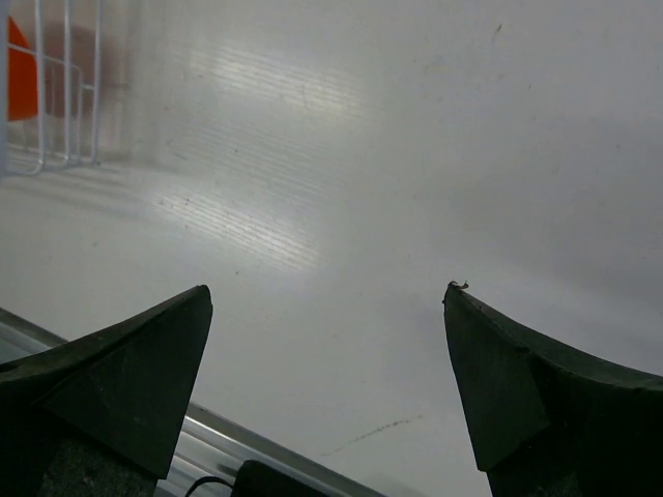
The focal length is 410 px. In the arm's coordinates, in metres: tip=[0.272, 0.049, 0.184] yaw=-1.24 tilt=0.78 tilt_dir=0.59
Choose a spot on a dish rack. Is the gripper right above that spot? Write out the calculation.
Dish rack: pixel (54, 140)
Going straight down, the gripper lands at: (390, 244)
Offset right in the image ≈ -0.308 m
Offset up in the image ≈ 0.087 m
Image right, in the arm's axes = (cos(yaw), sin(yaw)) = (cos(-1.24), sin(-1.24)) = (0.325, -0.946)
Image up, in the arm's axes = (-sin(yaw), cos(yaw)) = (0.946, 0.325)
Move = offset right * image right + offset up * image up = -0.308 * (0.325, -0.946) + 0.087 * (0.946, 0.325) = (-0.018, 0.320) m
Goal = tip + move = (0.272, 0.049) + (-0.018, 0.320) = (0.254, 0.369) m
Length of the move = sqrt((-0.018)^2 + 0.320^2) = 0.321 m
Lined up (within 0.02 m)? 0.321 >= 0.02, so no
